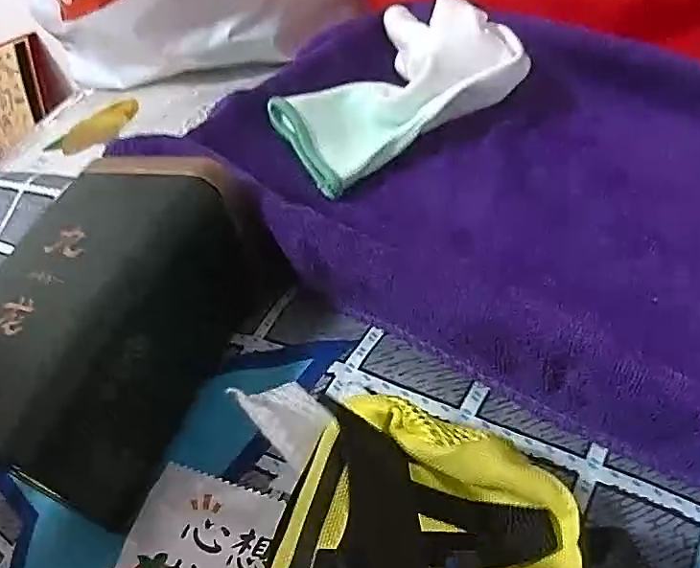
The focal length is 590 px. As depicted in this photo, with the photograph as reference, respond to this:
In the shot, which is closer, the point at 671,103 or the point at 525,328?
the point at 525,328

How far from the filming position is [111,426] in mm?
168

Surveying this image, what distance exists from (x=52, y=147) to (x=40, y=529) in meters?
0.317

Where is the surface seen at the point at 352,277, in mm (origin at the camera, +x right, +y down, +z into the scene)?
(1, -2, 194)

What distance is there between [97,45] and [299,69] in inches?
7.91

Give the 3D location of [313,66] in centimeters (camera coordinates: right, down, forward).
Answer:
(-2.1, -12.0, 30.8)

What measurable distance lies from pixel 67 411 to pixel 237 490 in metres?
0.059

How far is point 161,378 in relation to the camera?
0.187 meters

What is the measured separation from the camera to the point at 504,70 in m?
0.264

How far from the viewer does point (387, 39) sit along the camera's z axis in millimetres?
330

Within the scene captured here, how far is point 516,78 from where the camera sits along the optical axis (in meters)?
0.271

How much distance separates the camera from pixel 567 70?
300 mm

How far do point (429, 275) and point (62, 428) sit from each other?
116 mm

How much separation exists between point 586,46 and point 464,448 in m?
0.249

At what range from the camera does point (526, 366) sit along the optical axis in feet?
0.545

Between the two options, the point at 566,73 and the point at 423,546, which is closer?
the point at 423,546

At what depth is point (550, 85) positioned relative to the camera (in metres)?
0.300

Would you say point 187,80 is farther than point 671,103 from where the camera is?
Yes

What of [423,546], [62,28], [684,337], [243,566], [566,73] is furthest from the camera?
[62,28]

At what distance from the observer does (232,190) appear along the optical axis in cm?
20.3

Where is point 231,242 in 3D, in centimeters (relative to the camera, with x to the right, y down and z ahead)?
(-4.1, -1.5, 20.5)

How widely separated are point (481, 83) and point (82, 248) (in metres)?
0.187

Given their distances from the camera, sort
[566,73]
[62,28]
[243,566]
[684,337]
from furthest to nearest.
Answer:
[62,28]
[566,73]
[684,337]
[243,566]
